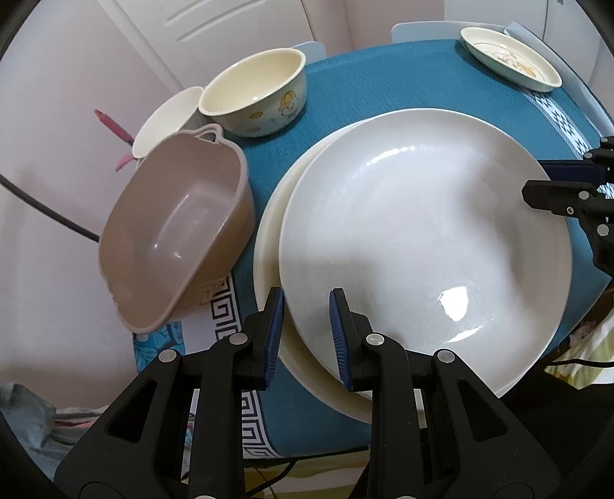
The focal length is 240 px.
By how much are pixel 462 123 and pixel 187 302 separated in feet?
0.743

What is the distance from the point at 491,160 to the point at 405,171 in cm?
7.3

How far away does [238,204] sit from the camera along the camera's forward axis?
12.8 centimetres

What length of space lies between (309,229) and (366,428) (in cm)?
13.4

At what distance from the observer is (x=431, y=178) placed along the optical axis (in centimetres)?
14.8

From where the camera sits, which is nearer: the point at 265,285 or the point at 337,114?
the point at 265,285

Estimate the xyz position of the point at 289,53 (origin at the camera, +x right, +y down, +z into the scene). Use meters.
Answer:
(-0.017, -0.206, 0.183)

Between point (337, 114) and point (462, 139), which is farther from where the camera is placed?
point (337, 114)

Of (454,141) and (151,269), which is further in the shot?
(151,269)

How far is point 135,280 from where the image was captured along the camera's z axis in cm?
17.9

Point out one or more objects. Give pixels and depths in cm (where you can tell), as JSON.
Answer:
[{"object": "small duck-print plate", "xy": [510, 58]}, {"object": "white bowl", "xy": [165, 115], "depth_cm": 24.1}, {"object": "large white plate", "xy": [422, 238], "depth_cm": 14.2}]

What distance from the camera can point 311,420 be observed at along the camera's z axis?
12.4 centimetres

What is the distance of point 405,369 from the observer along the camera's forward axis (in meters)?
0.060

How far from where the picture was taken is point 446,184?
0.146 metres

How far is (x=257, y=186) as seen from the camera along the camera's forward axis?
0.207 meters

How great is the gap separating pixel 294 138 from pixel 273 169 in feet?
0.139

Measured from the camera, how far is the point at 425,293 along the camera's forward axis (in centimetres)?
13.1

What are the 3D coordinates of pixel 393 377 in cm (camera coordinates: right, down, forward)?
(2.6, 3.8, 5.8)
